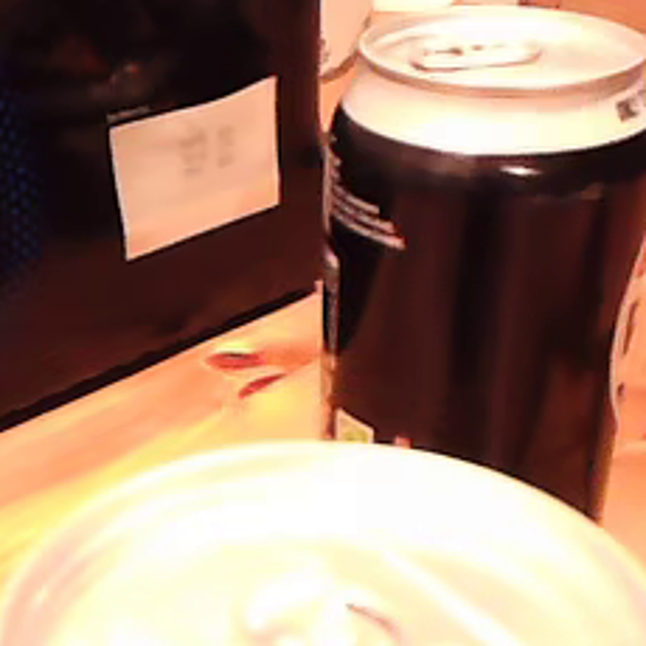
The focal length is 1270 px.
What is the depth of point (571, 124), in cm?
22.2
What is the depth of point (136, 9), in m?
0.328
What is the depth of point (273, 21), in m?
0.360
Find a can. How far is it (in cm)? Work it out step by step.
Position in the image: (498, 133)
Endpoints: (330, 219), (635, 273)
Size in pixels = √((635 - 330)² + (273 - 219)²) = 310 px
True size ≈ 5.8 cm
Distance from the camera = focal length · true size / size in pixels = 1270 · 5.8 / 310 = 23.8 cm
